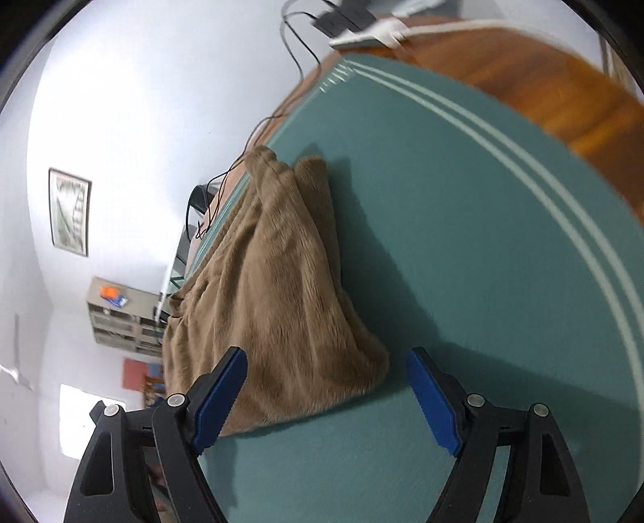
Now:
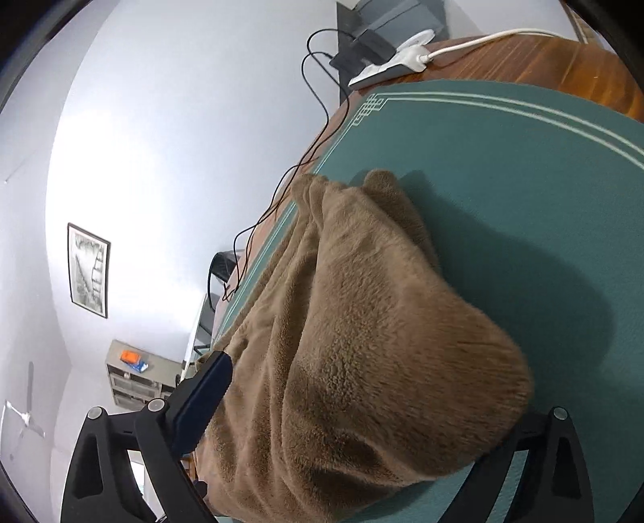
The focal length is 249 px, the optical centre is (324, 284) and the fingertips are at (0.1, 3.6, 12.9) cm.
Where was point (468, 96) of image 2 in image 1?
[416, 89]
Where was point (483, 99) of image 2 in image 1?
[426, 96]
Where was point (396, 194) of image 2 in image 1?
[318, 187]
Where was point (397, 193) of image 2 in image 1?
[320, 185]
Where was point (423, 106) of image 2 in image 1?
[378, 88]
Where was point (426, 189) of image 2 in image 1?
[348, 179]
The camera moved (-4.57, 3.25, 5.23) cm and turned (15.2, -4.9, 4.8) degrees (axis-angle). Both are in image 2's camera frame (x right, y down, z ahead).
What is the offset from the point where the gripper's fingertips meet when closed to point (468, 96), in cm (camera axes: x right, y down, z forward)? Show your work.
In image 1: (416, 89)
Lens distortion: too large to triangulate
Estimated depth ≈ 15.1 cm
Right of the camera ≈ 13.4 cm
Down from the camera ≈ -17.6 cm
From the fingertips = (right, down, depth) − fingertips = (13.4, -17.6, 15.1) − (0.1, 3.6, 12.9) = (13.3, -21.2, 2.2) cm
Between the fingers? no
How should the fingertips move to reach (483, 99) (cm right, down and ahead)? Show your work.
In image 1: (426, 96)
Lens distortion: too large to triangulate
Estimated depth ≈ 13.6 cm
Right of the camera ≈ 13.8 cm
Down from the camera ≈ -16.1 cm
From the fingertips = (right, down, depth) − fingertips = (13.8, -16.1, 13.6) − (0.1, 3.6, 12.9) = (13.7, -19.7, 0.7) cm
Between the fingers? no
